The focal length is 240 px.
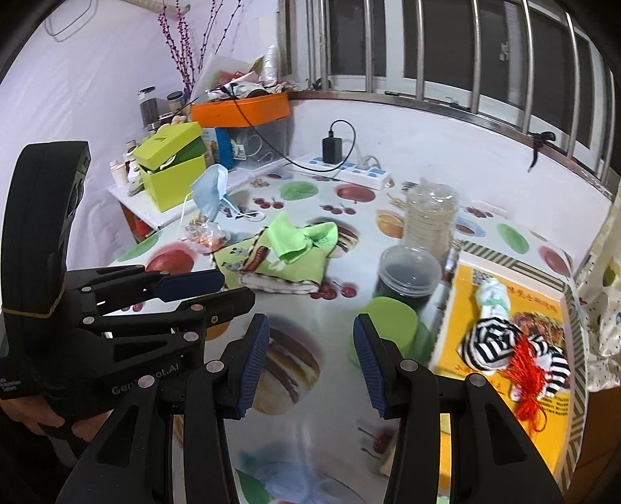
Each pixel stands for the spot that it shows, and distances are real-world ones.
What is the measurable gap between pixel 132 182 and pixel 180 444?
0.813 m

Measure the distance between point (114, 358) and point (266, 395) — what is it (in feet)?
0.516

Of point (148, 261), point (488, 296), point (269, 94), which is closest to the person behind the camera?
point (488, 296)

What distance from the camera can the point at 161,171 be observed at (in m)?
0.436

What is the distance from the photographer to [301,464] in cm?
14.1

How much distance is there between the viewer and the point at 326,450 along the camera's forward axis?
0.151m

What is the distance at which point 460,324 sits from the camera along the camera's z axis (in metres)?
0.232

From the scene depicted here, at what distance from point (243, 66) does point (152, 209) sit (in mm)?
486

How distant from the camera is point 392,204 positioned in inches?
18.22

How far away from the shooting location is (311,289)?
28.0cm

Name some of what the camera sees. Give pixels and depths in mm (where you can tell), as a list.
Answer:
- striped black-and-white soft toy [500, 341]: 175 mm
- yellow box [550, 445]

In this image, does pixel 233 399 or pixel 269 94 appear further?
pixel 269 94

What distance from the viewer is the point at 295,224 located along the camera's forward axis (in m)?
0.405

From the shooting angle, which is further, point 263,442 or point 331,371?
point 331,371

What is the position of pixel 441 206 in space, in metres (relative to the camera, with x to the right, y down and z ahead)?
(0.140, -0.057, 0.219)

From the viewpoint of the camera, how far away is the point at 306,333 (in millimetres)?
245

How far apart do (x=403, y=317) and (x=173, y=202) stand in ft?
1.774

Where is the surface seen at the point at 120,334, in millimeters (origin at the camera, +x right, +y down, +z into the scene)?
(-89, 35, 83)
